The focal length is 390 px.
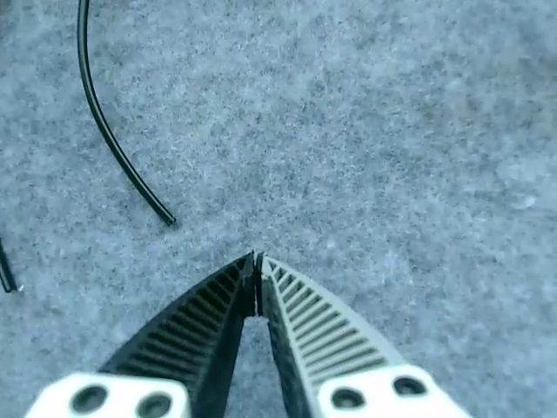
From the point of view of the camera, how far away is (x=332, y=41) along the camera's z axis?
0.437 feet

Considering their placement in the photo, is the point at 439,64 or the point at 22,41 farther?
the point at 22,41

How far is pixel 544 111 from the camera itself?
0.391ft

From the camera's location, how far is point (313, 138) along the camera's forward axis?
13.3cm

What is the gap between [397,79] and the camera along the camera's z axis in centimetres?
12.8

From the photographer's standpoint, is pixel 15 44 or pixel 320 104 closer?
pixel 320 104

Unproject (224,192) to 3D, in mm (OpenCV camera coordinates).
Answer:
(-18, -6, 138)

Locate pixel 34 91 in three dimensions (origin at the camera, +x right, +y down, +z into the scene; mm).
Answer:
(-96, -47, 156)

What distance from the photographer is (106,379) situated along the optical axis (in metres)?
0.074

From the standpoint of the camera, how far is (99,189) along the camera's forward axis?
148mm

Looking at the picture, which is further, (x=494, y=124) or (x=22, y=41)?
(x=22, y=41)

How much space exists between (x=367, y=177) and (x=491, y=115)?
1.64 inches

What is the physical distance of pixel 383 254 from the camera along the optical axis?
0.126m

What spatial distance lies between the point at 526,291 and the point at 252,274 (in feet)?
0.269

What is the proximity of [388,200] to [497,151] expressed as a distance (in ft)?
0.116

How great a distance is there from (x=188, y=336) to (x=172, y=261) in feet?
0.166

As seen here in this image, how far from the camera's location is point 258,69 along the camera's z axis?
138 mm

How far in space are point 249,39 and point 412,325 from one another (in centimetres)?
11.0

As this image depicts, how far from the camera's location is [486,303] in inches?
4.70

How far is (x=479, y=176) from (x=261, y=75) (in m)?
0.079

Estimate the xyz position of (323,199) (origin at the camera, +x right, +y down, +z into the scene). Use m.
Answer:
(0.015, -0.003, 0.131)
